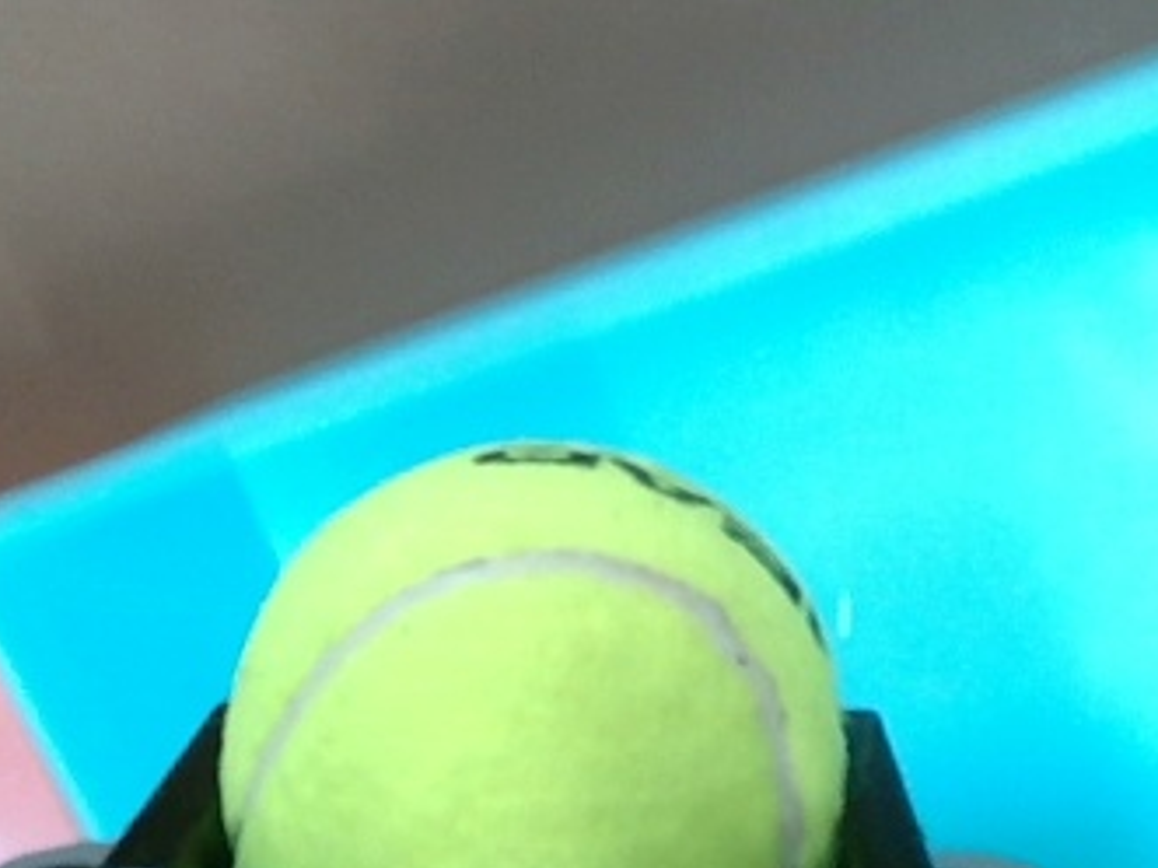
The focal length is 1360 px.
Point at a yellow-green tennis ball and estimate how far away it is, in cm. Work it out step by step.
Pixel: (533, 785)
Edges: (222, 780), (841, 780)
Size in pixels = 841 - 222 = 619 px
Real size: about 5.9 cm
Depth = focal length * real size / size in pixels = 1360 * 5.9 / 619 = 13.0 cm
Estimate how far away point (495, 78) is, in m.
0.35
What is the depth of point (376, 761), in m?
0.12
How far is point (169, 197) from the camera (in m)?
0.38
